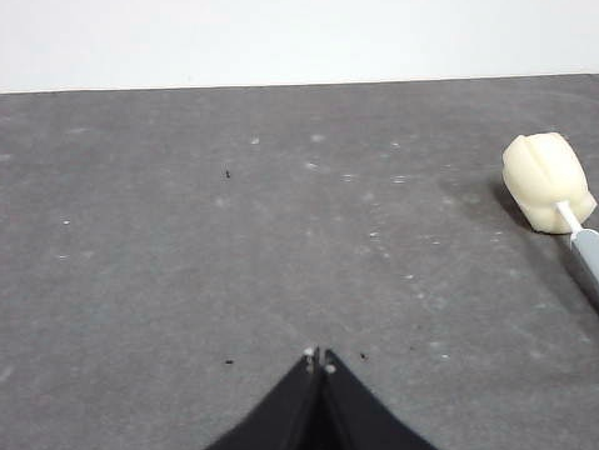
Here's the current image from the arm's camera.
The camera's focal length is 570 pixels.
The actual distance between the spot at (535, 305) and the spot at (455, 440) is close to 5.0 inches.
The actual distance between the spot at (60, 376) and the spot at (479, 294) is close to 9.8 inches.
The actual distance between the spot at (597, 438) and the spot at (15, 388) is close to 11.2 inches.
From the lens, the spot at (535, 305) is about 13.6 inches away.
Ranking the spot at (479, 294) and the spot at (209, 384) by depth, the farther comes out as the spot at (479, 294).
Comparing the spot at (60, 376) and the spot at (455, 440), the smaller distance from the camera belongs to the spot at (455, 440).
